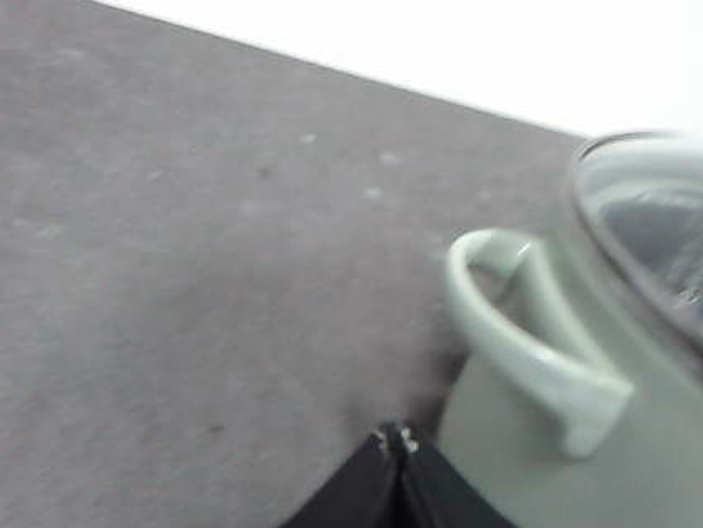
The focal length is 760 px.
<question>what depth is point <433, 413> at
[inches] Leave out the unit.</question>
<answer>13.4</answer>
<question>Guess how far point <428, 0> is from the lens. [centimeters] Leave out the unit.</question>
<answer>72.9</answer>
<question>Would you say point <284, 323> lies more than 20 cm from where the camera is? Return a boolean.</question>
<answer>true</answer>
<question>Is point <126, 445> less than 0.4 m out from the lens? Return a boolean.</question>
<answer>true</answer>
